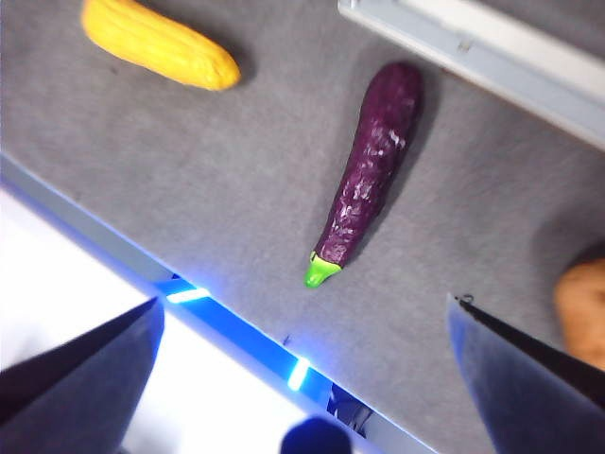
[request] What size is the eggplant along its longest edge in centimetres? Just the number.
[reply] 15.2
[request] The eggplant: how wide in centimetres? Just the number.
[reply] 3.4
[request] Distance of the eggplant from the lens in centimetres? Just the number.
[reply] 28.3
